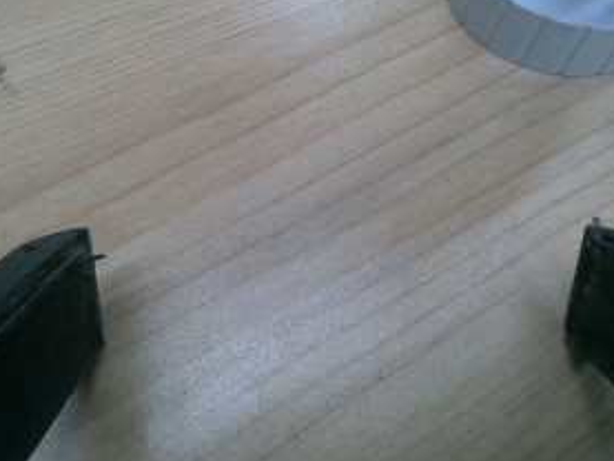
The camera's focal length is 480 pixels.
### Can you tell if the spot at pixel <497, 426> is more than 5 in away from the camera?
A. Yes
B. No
B

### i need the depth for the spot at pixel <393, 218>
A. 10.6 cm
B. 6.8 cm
A

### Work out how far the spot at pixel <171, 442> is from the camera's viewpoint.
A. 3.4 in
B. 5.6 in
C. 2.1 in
A

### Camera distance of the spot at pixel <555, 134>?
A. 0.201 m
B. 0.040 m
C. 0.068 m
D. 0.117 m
D

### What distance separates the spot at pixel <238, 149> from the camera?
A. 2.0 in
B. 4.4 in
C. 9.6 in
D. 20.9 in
B

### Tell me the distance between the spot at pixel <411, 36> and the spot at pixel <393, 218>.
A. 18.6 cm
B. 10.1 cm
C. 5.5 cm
C

